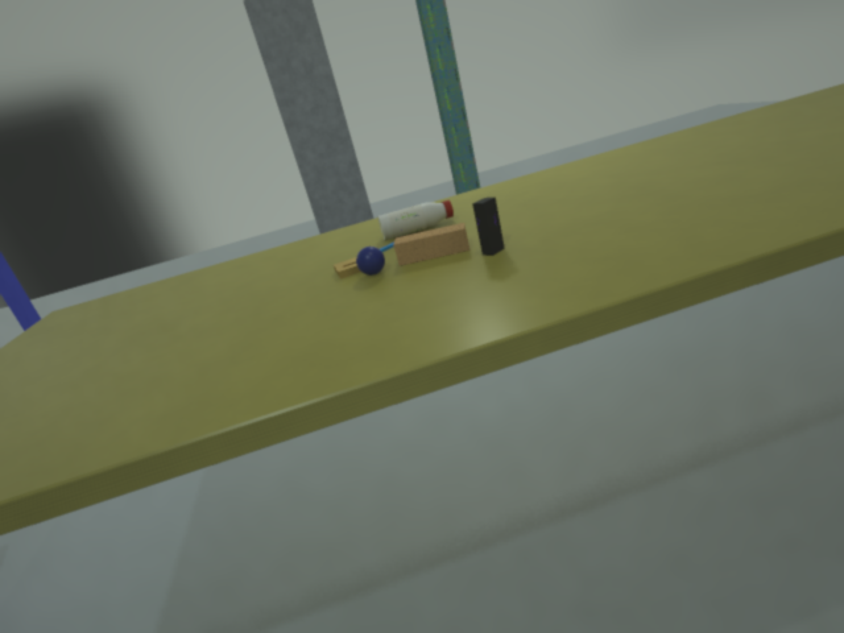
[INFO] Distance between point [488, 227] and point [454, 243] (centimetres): 7
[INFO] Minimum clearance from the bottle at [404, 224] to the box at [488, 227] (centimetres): 20
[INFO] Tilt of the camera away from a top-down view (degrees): 67
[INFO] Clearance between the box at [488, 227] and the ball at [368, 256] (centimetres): 13
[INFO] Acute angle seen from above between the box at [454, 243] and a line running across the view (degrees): 2
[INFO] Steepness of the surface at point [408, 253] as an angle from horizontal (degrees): 90
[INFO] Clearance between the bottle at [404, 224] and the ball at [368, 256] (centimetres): 14
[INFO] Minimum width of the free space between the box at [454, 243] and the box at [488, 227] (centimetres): 3
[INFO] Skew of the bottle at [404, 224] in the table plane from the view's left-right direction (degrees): 13
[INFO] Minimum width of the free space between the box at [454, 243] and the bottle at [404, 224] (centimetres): 12
